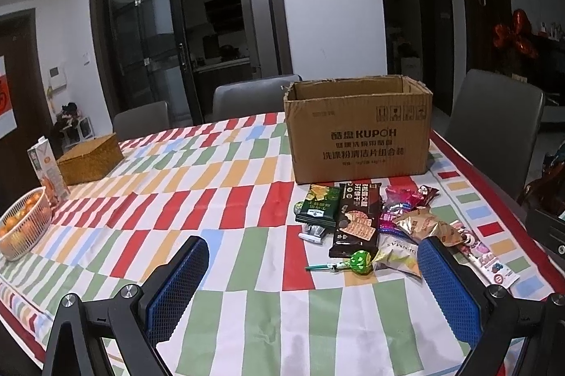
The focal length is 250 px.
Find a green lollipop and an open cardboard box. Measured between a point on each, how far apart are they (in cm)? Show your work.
Green lollipop: pixel (359, 261), depth: about 25.6 cm
Open cardboard box: pixel (359, 133), depth: about 38.2 cm
Gap across the image: about 15.4 cm
Depth gap = 38.2 - 25.6 = 12.6 cm
Total distance = sqrt(gap across the image^2 + depth gap^2) = sqrt(15.4^2 + 12.6^2) = 19.9 cm
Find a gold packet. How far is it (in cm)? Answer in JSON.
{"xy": [419, 224], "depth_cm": 27.4}
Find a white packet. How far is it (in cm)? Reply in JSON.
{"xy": [394, 254], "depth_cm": 25.1}
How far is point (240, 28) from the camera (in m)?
3.204
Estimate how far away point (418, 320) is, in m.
0.200
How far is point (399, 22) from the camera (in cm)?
335.8
